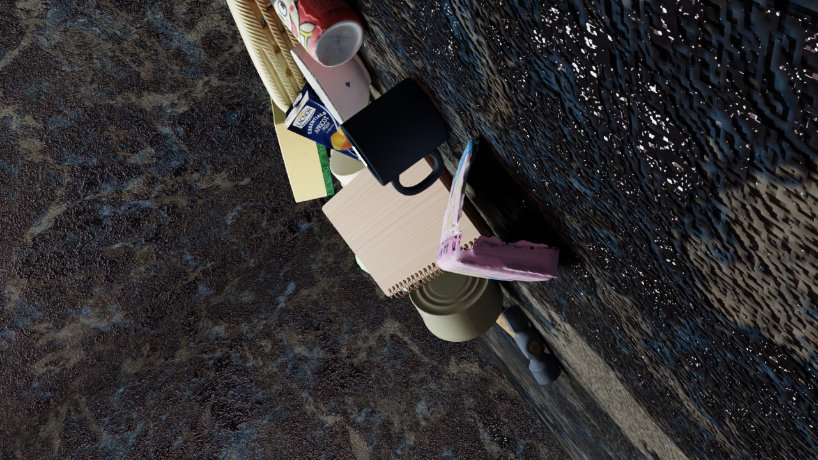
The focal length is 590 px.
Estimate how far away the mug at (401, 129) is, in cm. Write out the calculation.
Edges: (373, 100), (433, 183)
True span ≈ 9.9 cm
Apparent span = √((433 - 373)² + (183 - 100)²) = 102 px
Depth = focal length × true span / apparent span = 590 × 9.9 / 102 = 57.3 cm
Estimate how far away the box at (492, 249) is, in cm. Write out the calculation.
Edges: (473, 140), (474, 277)
True span ≈ 13.1 cm
Apparent span = √((474 - 473)² + (277 - 140)²) = 137 px
Depth = focal length × true span / apparent span = 590 × 13.1 / 137 = 56.4 cm
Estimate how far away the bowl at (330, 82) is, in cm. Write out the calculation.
Edges: (298, 44), (350, 117)
True span ≈ 11.1 cm
Apparent span = √((350 - 298)² + (117 - 44)²) = 90 px
Depth = focal length × true span / apparent span = 590 × 11.1 / 90 = 72.8 cm
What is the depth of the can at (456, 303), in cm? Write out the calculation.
Edges: (409, 297), (503, 298)
True span ≈ 13.8 cm
Apparent span = √((503 - 409)² + (298 - 297)²) = 94 px
Depth = focal length × true span / apparent span = 590 × 13.8 / 94 = 86.6 cm
